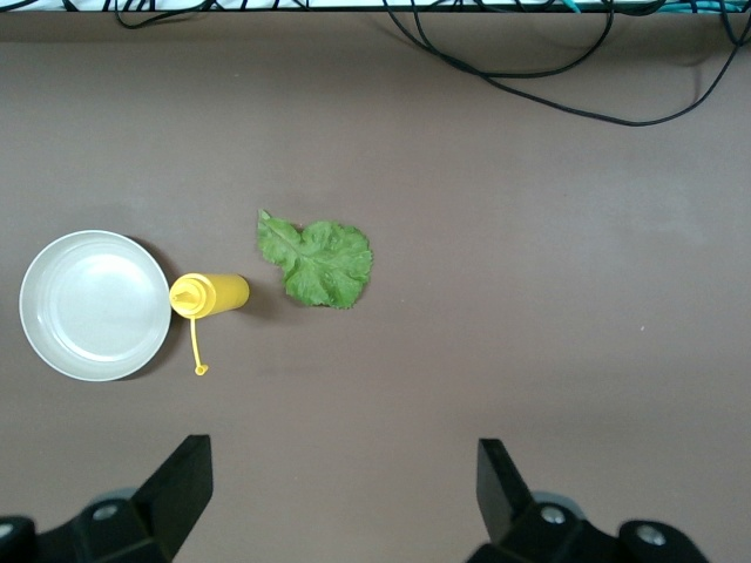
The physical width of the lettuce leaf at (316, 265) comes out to 14 centimetres.
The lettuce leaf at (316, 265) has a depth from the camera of 60 centimetres.
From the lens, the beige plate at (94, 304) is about 60 centimetres away.
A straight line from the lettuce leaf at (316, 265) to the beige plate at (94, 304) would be 30 centimetres long.
